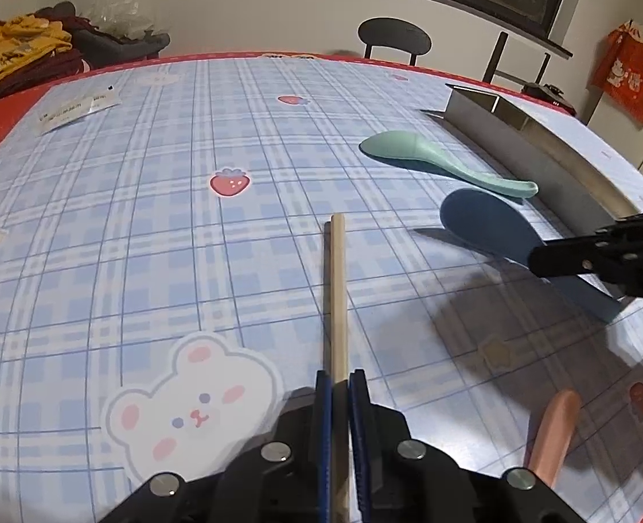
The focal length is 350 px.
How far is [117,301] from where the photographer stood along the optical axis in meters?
0.140

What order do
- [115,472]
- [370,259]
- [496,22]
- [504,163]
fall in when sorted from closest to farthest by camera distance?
1. [115,472]
2. [370,259]
3. [504,163]
4. [496,22]

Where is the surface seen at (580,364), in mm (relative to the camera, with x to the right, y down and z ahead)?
(144, 53, 152)

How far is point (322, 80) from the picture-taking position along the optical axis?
388 millimetres

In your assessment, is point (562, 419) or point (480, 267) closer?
point (562, 419)

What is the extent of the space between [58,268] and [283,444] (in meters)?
0.150

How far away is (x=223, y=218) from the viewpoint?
18.7 cm

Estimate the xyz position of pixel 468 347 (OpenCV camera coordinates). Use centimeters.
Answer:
(6.8, 3.9, 15.1)

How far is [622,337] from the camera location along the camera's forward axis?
17.1 cm

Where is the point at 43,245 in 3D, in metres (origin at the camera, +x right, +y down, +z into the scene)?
(-0.157, -0.014, 0.155)

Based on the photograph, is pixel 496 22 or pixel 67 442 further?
pixel 496 22

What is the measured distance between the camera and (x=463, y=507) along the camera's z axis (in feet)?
0.176

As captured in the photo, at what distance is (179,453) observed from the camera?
10.1 centimetres

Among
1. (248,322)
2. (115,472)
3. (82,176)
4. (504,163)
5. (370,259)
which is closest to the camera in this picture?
(115,472)

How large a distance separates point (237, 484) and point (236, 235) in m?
0.133

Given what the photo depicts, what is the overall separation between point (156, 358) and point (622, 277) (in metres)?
0.209

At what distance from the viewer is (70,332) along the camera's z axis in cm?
12.4

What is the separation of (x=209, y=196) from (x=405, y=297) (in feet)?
0.407

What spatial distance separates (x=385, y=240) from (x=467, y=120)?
0.229 m

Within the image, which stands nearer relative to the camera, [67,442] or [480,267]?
[67,442]

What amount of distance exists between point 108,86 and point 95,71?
111 millimetres

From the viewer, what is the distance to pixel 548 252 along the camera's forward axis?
0.171m

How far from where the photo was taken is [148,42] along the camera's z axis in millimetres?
731
